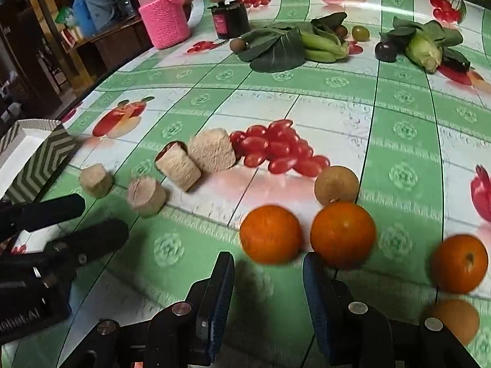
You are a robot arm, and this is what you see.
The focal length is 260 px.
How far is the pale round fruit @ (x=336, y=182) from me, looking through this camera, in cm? 13.1 cm
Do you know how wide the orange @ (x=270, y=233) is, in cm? 3.1 cm
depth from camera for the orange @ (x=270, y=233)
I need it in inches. 4.7 in
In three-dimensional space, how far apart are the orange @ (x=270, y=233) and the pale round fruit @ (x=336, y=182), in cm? 4.5 cm
